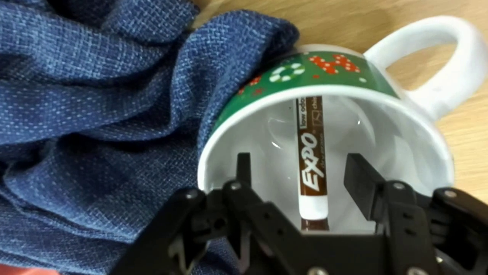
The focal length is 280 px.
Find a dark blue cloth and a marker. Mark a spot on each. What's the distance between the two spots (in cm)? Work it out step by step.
Dark blue cloth: at (114, 114), depth ≈ 17.1 cm
Marker: at (312, 153), depth ≈ 16.1 cm
Offset across the image ≈ 12.1 cm
Depth offset = 17.1 − 16.1 = 1.0 cm
Distance = √(offset across the image² + depth offset²) = √(12.1² + 1.0²) = 12.1 cm
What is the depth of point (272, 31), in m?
0.124
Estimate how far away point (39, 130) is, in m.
0.172
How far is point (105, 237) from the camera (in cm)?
23.7
